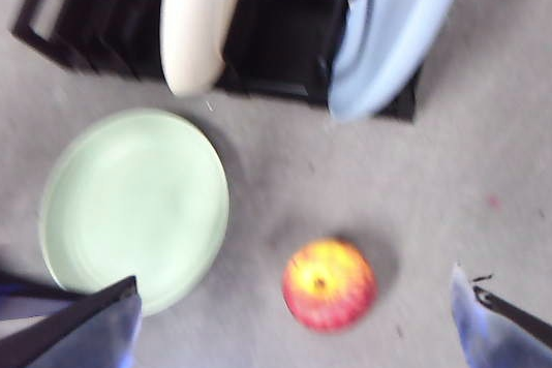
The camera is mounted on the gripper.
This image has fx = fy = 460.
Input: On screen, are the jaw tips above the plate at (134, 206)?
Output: no
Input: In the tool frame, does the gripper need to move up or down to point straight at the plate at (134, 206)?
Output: down
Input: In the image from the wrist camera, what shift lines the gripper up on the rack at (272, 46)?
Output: left by 2.6 cm / up by 4.7 cm
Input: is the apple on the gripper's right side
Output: yes
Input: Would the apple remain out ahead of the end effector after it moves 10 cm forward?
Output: yes
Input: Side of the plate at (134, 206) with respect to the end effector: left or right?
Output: left
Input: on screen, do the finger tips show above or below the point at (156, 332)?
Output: above
